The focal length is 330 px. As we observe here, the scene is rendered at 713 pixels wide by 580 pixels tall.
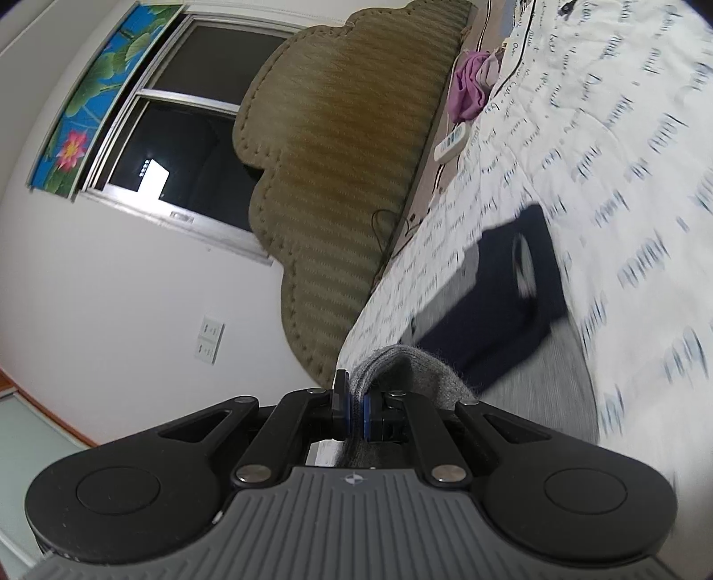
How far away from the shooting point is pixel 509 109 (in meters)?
0.418

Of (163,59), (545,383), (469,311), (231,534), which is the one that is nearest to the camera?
(231,534)

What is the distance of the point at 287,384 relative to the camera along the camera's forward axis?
4.053ft

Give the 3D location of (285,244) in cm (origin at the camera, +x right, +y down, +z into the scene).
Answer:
(-24.7, -19.7, 117.5)

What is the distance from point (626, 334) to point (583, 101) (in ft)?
0.803

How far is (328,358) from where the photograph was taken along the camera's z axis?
1208 millimetres

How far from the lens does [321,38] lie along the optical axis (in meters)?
1.140

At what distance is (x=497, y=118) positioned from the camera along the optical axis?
1.481 feet

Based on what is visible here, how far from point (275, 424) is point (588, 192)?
0.948 ft

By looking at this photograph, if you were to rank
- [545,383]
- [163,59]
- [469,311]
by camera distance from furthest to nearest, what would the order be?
1. [163,59]
2. [469,311]
3. [545,383]

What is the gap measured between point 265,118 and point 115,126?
807 millimetres

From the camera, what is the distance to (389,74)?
3.852ft

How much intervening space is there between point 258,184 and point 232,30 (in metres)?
0.917

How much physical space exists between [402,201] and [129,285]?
117.6 centimetres

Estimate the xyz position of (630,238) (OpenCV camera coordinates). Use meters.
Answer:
(0.188, -0.041, 0.164)

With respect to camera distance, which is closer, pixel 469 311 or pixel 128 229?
pixel 469 311

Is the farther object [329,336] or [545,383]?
[329,336]

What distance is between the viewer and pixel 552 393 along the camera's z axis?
0.652 feet

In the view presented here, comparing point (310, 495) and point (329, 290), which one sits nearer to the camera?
point (310, 495)

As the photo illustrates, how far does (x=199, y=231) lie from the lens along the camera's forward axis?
1.215 metres

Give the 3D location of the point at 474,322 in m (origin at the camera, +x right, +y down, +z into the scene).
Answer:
(0.133, 0.027, 0.350)

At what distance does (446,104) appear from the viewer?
1.151 metres

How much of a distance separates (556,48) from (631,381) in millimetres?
404
